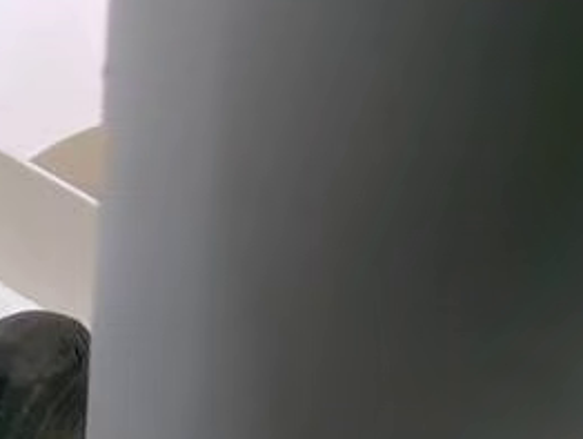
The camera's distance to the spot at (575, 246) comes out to fifty-two millimetres.
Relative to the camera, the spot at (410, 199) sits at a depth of fifty-one millimetres.
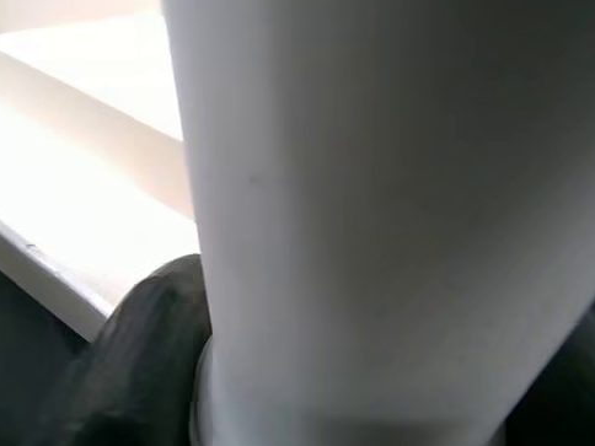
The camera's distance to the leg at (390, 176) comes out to forty-eight millimetres.
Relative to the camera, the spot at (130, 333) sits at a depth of sixty-two millimetres.
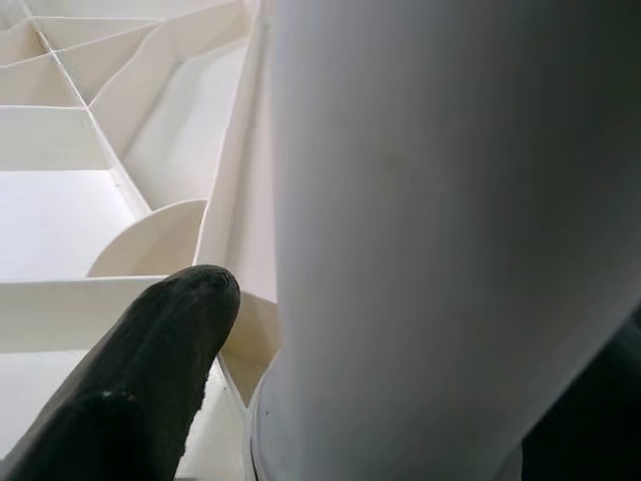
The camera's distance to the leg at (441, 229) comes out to fifty-eight millimetres.
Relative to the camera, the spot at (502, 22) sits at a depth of thirty-seven millimetres.
